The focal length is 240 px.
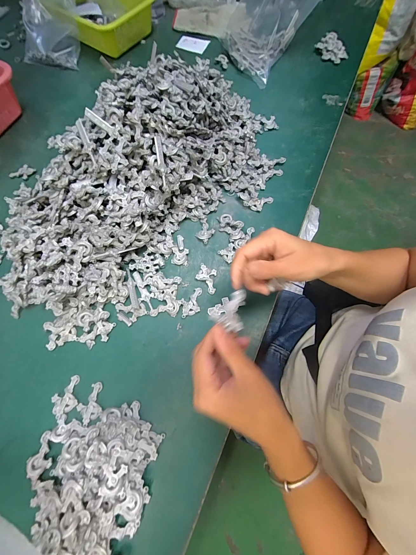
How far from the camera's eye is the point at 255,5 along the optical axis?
2.076ft

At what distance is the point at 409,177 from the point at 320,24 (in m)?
1.139

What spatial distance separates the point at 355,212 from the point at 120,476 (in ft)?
4.769

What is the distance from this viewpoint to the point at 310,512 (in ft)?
0.752

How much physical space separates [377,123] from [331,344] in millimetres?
1820

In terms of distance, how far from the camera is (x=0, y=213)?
433 mm

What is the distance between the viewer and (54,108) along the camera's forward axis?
54.2 cm

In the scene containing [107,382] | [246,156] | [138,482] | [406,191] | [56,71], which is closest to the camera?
[138,482]

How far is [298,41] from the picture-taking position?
567 millimetres

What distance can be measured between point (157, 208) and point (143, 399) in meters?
0.278

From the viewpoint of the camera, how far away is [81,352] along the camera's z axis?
34.7 centimetres

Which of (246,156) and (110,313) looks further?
(246,156)

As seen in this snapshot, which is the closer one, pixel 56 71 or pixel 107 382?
pixel 107 382

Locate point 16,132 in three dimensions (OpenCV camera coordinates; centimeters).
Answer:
(-42.1, -31.9, 52.3)

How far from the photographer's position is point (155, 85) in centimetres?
35.6

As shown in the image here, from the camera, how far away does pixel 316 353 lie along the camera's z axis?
382 millimetres

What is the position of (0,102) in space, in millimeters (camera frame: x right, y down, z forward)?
(-438, -370, 502)

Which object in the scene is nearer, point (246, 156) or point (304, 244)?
point (304, 244)

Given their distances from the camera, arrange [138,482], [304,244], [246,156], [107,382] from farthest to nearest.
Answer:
[246,156]
[107,382]
[138,482]
[304,244]

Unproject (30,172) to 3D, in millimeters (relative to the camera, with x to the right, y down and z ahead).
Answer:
(-349, -206, 468)

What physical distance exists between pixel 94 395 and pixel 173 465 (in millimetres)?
136

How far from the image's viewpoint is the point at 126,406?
31.4 centimetres

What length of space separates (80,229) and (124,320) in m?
0.150
